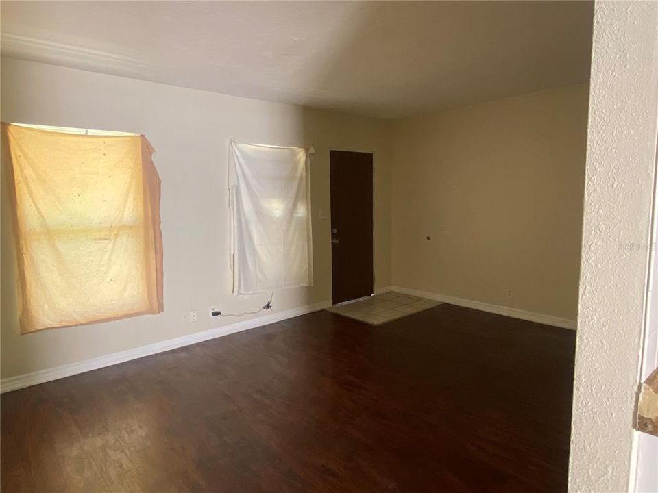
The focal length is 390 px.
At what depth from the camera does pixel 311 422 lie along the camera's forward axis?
2.53 metres

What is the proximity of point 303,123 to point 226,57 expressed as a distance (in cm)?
182

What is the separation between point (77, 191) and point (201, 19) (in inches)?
69.0

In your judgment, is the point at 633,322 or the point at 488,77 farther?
the point at 488,77

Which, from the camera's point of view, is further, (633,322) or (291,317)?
(291,317)

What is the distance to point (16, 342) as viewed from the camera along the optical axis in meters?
3.01

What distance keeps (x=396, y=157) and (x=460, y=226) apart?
56.1 inches

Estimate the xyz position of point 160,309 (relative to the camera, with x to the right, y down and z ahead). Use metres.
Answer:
(-1.57, 0.58, 3.65)

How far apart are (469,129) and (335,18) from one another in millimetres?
3025

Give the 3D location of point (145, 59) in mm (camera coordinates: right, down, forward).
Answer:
(-1356, -1386, 2902)

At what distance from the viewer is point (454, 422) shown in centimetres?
251

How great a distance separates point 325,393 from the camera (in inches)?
114

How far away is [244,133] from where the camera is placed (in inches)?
163

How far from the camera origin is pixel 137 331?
141 inches

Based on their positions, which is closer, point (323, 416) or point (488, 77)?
point (323, 416)

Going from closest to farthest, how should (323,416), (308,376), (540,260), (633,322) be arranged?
(633,322) → (323,416) → (308,376) → (540,260)

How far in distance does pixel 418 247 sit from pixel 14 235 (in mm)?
4452

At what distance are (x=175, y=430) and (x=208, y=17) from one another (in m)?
2.50

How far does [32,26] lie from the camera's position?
7.72 ft

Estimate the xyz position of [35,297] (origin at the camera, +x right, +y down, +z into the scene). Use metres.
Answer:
(-2.24, 0.39, 3.00)

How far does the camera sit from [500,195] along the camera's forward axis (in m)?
4.60

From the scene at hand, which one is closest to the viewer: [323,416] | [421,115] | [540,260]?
[323,416]

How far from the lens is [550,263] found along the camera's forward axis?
4.23m
